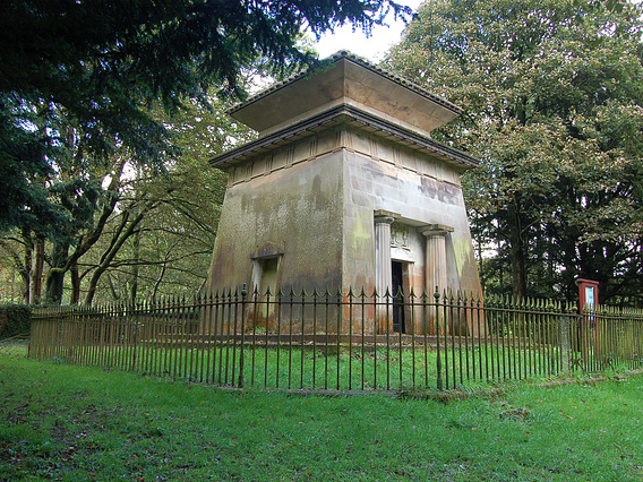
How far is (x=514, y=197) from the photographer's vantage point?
65.0 ft

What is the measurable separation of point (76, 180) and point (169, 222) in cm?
833

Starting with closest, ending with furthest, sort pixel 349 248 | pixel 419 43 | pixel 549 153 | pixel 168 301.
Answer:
1. pixel 168 301
2. pixel 349 248
3. pixel 549 153
4. pixel 419 43

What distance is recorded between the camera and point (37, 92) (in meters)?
6.61

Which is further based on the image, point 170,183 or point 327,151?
point 170,183

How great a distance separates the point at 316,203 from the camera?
1239 centimetres

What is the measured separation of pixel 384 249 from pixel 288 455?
8.02 metres

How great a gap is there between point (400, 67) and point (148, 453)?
19.5 metres

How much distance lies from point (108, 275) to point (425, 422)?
3122 centimetres

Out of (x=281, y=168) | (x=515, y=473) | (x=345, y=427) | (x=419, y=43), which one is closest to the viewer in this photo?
(x=515, y=473)

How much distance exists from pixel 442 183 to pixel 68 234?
10.5 meters

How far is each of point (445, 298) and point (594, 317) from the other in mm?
4846

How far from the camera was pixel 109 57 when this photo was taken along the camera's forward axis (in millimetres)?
5643

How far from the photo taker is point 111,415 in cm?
597

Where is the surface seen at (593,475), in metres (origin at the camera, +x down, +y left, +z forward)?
(2.08, -2.41, 4.52)

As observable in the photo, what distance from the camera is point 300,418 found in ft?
19.2

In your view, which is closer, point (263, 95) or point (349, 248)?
point (349, 248)

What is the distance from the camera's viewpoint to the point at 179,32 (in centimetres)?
562

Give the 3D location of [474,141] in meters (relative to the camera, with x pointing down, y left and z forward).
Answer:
(-3.77, -5.84, 19.45)

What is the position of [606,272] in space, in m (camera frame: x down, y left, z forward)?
(1.25, -11.45, 20.50)

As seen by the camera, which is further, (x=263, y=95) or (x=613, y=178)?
(x=613, y=178)

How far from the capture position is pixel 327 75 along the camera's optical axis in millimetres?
13303

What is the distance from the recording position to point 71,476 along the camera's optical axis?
4073mm
